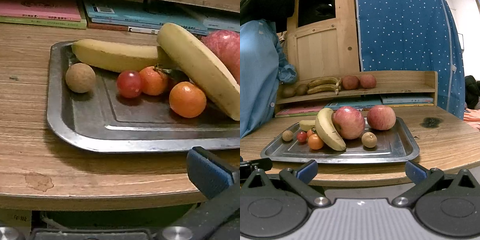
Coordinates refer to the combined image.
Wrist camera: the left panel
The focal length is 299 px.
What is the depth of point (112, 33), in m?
0.45
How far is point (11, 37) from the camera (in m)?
0.38
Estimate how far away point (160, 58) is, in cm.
29.9
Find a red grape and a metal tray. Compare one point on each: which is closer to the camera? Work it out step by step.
Red grape: at (130, 84), depth: about 25.8 cm
Metal tray: at (80, 138), depth: about 18.3 cm
Comparison: 18.3 < 25.8
Closer to the camera: metal tray
